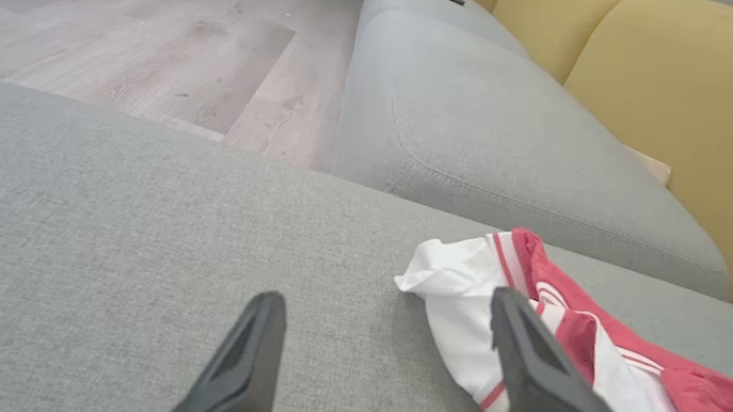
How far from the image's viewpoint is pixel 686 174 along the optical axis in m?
0.962

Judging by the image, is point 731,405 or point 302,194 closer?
point 731,405

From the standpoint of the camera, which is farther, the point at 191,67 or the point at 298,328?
the point at 191,67

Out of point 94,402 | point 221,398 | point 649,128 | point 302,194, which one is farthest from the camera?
point 649,128

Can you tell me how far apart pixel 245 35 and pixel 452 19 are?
2.745ft

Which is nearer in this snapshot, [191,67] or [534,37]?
[191,67]

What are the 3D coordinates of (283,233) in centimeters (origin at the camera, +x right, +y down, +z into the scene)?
(-5.1, 1.7, 32.3)

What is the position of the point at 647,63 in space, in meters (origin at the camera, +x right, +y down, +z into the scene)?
(0.666, -0.338, 1.246)

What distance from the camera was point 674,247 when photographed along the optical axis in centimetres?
69.5

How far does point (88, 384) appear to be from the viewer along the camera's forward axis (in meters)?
0.194

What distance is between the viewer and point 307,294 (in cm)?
27.8

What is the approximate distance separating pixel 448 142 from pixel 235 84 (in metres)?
1.034

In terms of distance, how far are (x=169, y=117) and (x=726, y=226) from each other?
1142 mm

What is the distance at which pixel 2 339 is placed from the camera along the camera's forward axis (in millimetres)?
199

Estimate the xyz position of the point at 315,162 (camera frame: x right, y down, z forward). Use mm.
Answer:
(-126, -104, 1313)

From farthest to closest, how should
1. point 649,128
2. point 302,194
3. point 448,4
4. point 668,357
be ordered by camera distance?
point 448,4
point 649,128
point 302,194
point 668,357

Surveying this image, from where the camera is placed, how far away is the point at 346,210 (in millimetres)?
384

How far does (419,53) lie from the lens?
3.417ft

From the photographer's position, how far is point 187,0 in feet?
7.007

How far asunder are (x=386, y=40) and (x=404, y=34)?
2.04 inches

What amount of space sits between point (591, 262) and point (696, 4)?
3.515 ft

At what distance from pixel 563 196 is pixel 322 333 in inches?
20.26

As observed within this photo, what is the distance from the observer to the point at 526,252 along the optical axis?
12.58 inches
